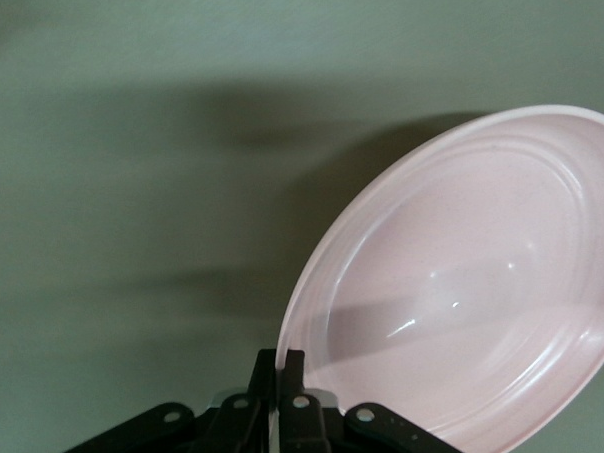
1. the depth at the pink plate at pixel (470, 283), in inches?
Roughly 7.4 inches
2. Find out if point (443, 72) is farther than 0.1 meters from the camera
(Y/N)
Y
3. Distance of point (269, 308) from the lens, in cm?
Roughly 21.4 centimeters
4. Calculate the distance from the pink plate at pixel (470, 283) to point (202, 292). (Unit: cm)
Roughly 13.7 centimeters
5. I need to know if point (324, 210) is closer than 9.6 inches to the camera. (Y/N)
Y
